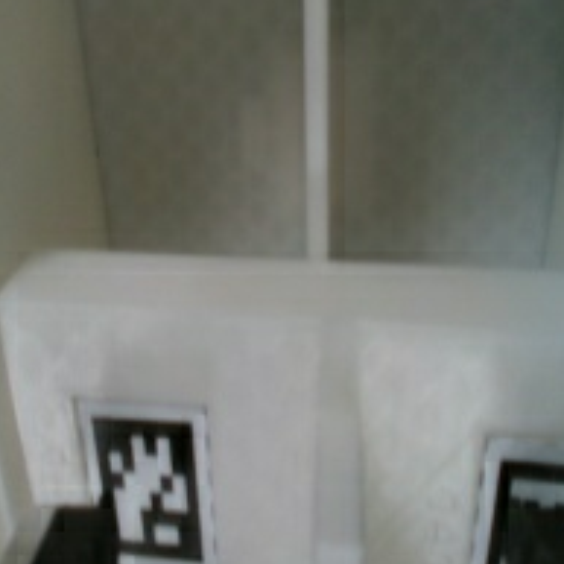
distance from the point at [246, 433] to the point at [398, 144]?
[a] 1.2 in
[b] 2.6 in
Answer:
[b]
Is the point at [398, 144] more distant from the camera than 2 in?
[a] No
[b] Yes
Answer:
[b]
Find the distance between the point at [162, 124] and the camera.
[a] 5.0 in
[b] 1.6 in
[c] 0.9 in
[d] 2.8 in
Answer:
[a]
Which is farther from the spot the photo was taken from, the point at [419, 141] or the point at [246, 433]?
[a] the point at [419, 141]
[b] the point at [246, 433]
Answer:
[a]
